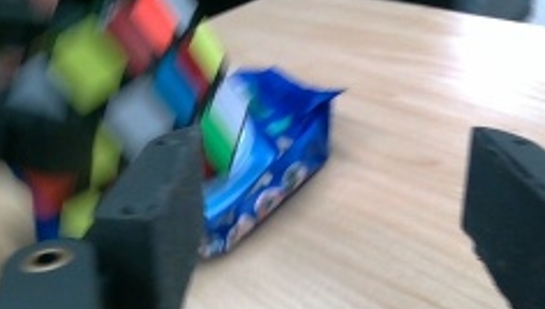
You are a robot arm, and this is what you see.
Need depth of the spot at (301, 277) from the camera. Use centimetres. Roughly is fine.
It's about 26 centimetres away.
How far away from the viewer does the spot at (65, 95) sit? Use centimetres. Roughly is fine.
The spot at (65, 95) sits about 14 centimetres away.
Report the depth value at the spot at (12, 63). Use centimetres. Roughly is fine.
19 centimetres from the camera.
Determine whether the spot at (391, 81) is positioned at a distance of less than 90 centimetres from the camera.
yes
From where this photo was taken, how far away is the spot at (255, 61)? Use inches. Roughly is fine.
About 20 inches from the camera.
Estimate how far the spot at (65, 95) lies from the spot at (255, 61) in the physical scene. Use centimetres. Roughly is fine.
They're about 37 centimetres apart.
